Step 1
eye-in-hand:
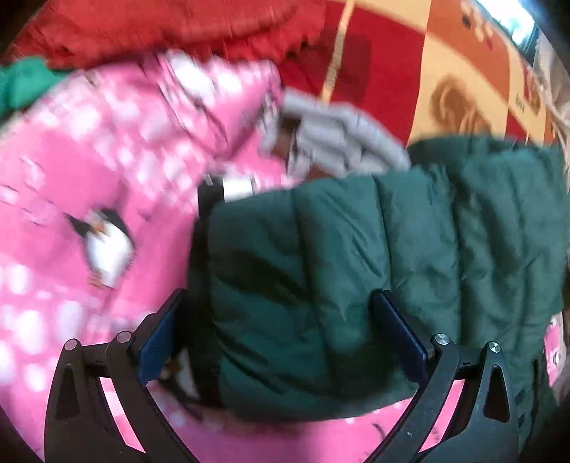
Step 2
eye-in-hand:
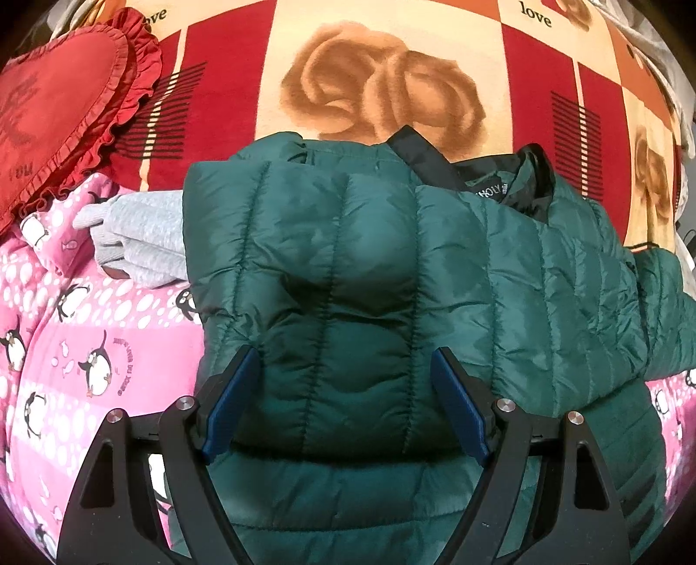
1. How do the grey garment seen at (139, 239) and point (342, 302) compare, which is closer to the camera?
point (342, 302)
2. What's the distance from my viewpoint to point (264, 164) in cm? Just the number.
15.2
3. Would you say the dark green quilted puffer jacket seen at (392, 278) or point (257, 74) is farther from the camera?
point (257, 74)
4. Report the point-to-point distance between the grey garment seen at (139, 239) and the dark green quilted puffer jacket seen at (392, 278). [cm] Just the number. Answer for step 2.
19.3
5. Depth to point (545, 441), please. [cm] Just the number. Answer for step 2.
5.4
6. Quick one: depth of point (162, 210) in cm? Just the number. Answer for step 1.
13.6
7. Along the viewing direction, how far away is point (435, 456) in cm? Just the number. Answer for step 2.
10.7
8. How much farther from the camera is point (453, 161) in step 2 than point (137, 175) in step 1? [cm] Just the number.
11.0
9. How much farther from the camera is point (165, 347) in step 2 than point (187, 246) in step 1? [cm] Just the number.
2.6
